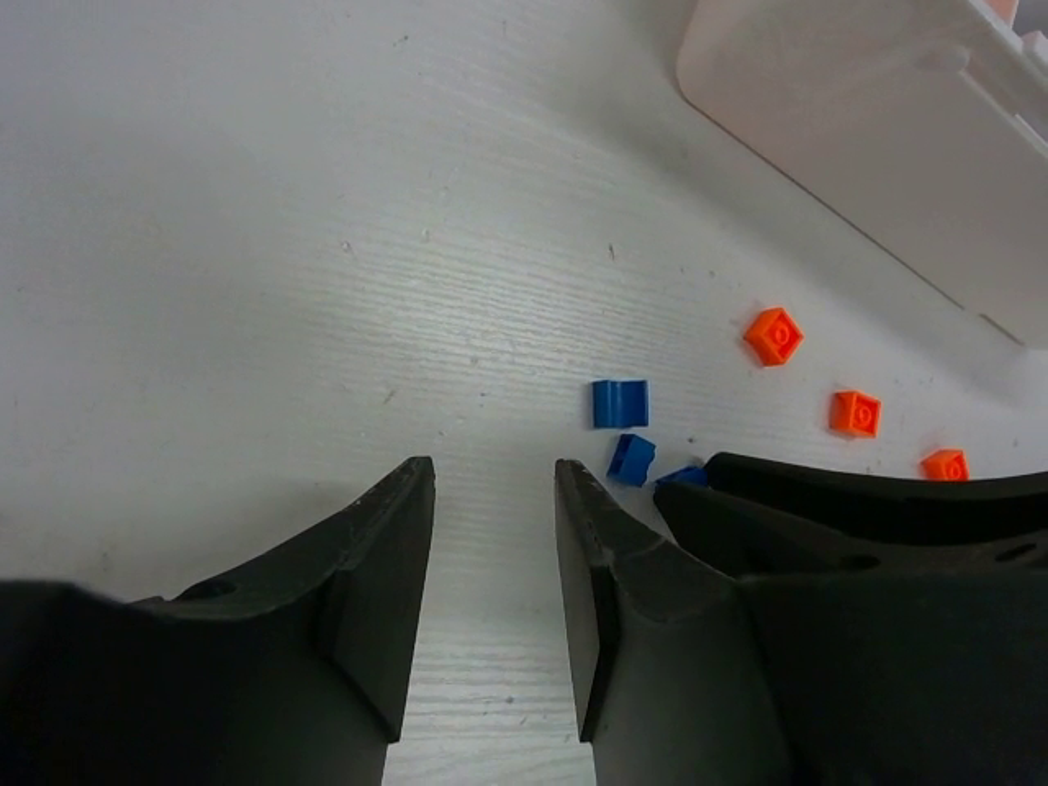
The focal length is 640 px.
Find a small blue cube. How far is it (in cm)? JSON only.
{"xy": [634, 454], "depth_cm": 21.4}
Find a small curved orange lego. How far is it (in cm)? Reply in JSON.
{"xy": [773, 334], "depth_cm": 24.0}
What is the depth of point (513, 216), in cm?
20.7
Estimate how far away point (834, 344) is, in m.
0.263
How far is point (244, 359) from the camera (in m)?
0.173
